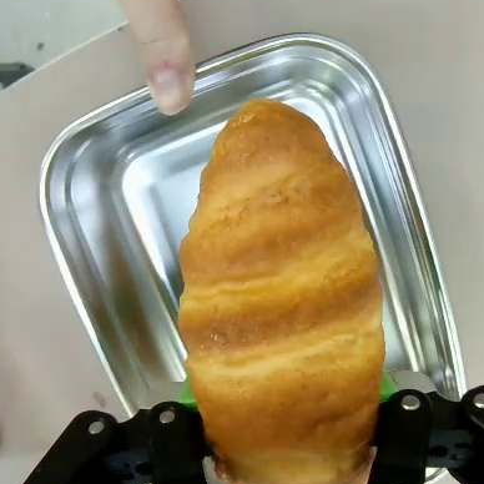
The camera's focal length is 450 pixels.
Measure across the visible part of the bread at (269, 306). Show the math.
True size: about 4.9 cm
Edges: (180, 306), (382, 306)
Apparent size = 382 - 180 = 202 px
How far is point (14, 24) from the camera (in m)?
1.104
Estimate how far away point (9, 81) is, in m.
1.010
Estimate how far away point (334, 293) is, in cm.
9.9
